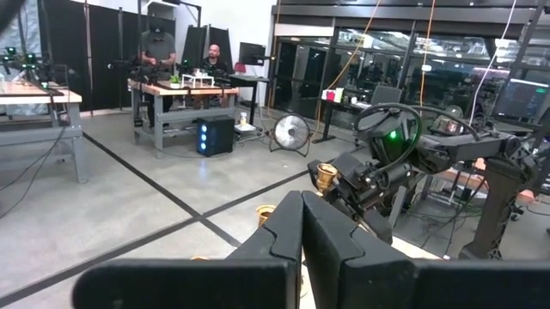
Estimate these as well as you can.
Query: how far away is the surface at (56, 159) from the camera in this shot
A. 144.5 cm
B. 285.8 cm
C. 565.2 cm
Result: B
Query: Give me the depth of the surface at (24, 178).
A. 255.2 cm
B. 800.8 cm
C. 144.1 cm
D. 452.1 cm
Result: A
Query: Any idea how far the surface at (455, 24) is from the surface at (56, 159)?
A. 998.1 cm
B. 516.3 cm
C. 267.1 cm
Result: B
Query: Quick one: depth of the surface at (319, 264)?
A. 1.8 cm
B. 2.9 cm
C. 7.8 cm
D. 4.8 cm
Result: C
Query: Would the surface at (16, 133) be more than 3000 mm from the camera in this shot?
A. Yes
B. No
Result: B
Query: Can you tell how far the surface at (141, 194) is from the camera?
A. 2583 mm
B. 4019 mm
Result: A
